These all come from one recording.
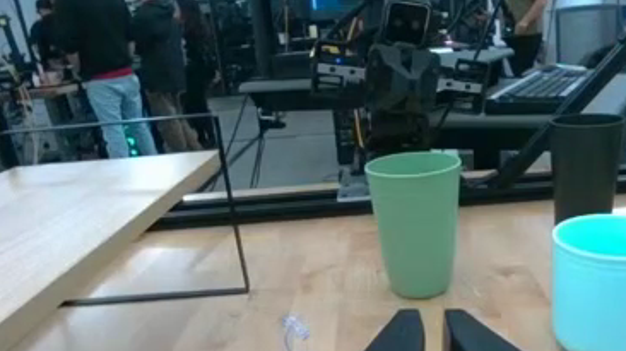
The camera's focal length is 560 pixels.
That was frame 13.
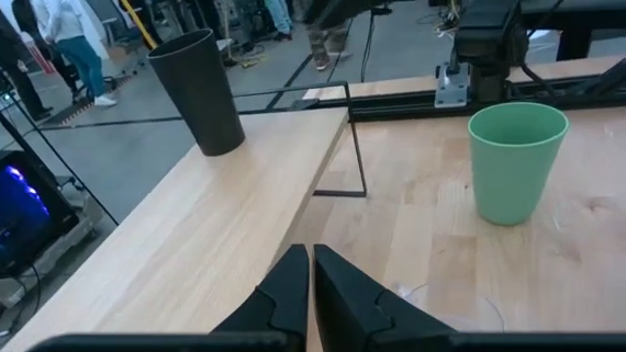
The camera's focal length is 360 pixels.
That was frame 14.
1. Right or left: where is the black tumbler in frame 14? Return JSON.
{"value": "left"}
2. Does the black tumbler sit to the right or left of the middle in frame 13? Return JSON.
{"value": "right"}
